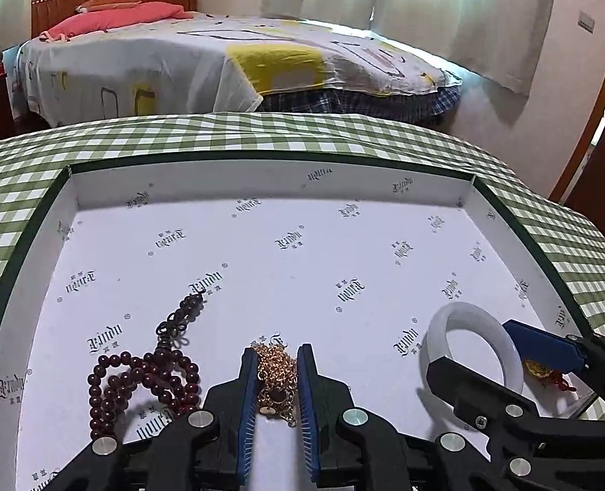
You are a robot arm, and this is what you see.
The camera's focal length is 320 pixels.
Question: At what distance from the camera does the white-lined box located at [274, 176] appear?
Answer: 21.6 centimeters from the camera.

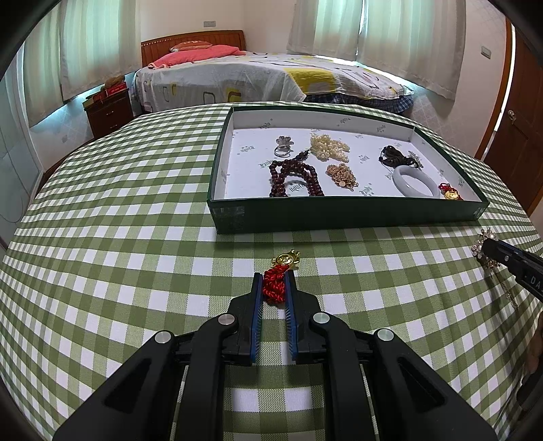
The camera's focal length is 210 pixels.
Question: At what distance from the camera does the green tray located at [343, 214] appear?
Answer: 14.8 centimeters from the camera.

